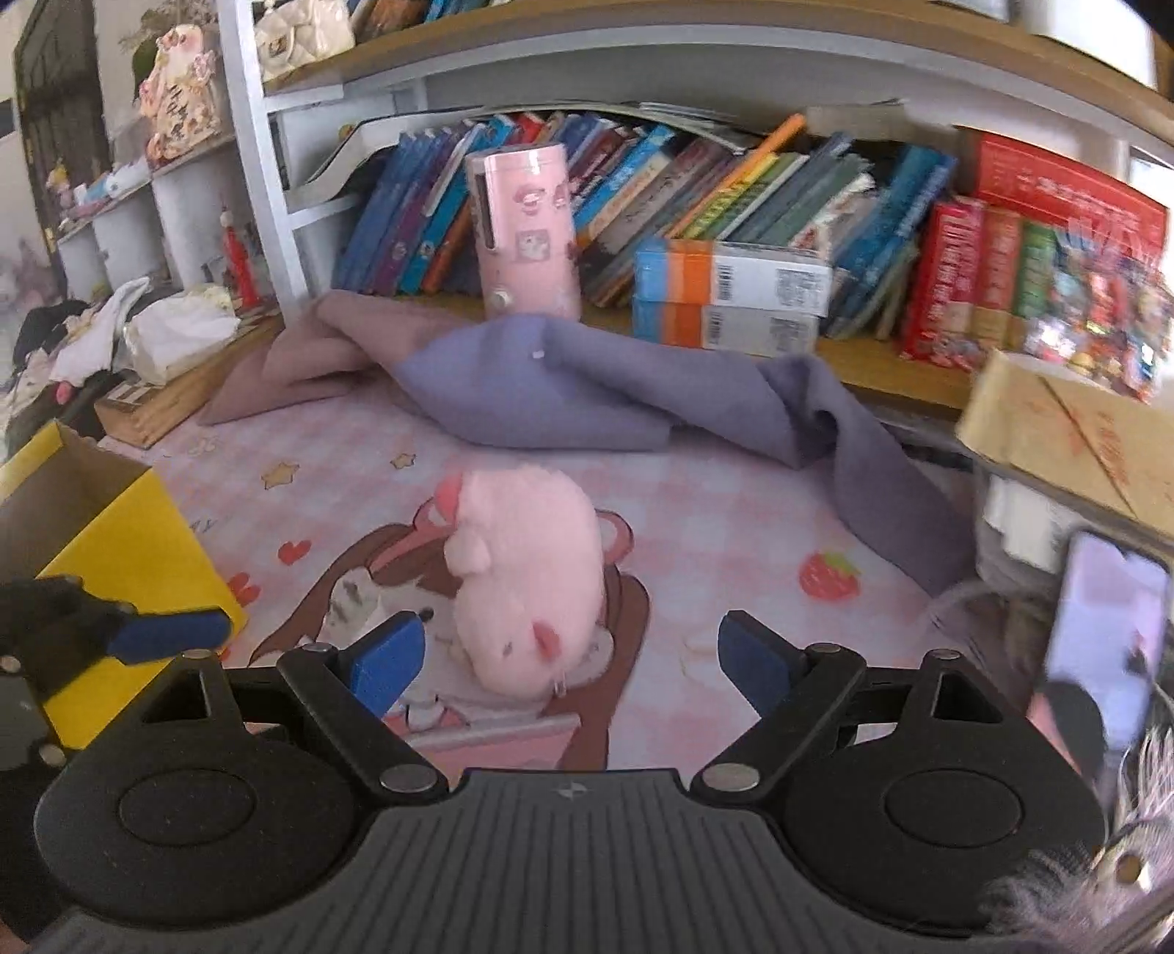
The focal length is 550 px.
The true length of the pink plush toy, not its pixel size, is 3.9 inches.
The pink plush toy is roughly 2.5 inches across.
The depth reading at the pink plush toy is 9.1 inches.
